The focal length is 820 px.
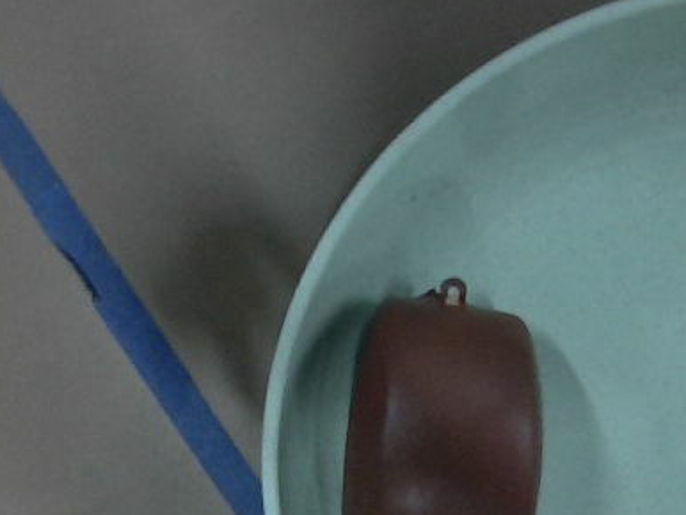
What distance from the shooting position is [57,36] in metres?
0.18

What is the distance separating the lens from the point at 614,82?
0.17 m

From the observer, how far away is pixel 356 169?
0.18 metres

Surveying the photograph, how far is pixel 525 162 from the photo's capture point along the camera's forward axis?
177mm

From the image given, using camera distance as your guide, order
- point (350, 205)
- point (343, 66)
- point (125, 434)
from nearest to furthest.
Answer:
point (350, 205), point (343, 66), point (125, 434)

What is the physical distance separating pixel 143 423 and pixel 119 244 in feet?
0.14

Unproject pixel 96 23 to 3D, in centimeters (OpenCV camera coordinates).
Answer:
(-5.4, -5.1, 18.4)

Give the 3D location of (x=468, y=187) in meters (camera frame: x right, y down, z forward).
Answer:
(0.027, -0.015, 0.177)

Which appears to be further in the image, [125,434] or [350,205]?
[125,434]

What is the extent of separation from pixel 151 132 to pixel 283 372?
64 millimetres

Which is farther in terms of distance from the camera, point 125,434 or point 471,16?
point 125,434

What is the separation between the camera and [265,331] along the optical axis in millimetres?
194

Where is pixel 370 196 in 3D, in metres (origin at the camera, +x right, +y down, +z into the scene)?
(0.005, -0.012, 0.161)

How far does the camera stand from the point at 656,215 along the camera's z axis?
0.18 meters

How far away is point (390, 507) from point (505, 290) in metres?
0.06

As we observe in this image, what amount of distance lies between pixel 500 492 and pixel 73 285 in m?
0.11

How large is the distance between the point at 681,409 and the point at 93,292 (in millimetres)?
140

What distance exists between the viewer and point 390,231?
174mm

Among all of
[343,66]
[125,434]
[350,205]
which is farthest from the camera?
[125,434]

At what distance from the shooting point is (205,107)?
0.19 metres

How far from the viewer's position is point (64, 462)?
0.672ft

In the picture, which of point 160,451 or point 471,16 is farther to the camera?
point 160,451

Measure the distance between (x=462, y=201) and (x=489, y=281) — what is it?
0.02m
